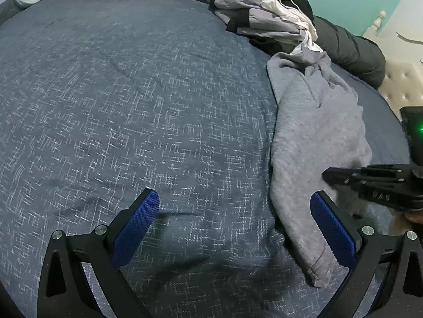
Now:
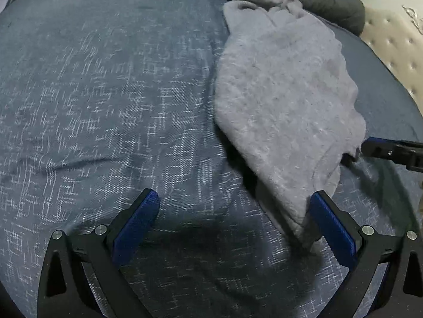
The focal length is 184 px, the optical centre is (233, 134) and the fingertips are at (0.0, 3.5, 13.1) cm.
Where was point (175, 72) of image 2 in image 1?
[238, 141]
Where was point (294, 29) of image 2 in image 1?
[329, 106]
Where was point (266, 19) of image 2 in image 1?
[305, 88]
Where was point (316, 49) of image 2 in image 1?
[344, 127]
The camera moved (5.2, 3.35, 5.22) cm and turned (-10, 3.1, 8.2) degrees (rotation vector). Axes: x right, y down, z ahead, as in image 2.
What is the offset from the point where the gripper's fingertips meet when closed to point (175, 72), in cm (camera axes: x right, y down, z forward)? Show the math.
Match in image 1: (238, 141)
Lens distortion: too large to triangulate
Depth by eye ≈ 18.0 cm
Right of the camera ≈ -6.2 cm
Down from the camera ≈ -6.6 cm
From the fingertips = (right, down, depth) - fingertips = (-6.2, -6.6, 18.0) - (0.0, 3.5, 13.1) = (-6.2, -10.1, 4.9) cm
Between the fingers? no
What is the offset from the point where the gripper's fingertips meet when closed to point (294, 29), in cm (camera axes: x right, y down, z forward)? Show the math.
Match in image 1: (329, 106)
Lens distortion: too large to triangulate
Depth by eye ≈ 23.8 cm
Right of the camera ≈ 9.2 cm
Down from the camera ≈ -16.1 cm
From the fingertips = (right, down, depth) - fingertips = (9.2, -16.1, 23.8) - (0.0, 3.5, 13.1) = (9.2, -19.6, 10.7) cm
Between the fingers? no
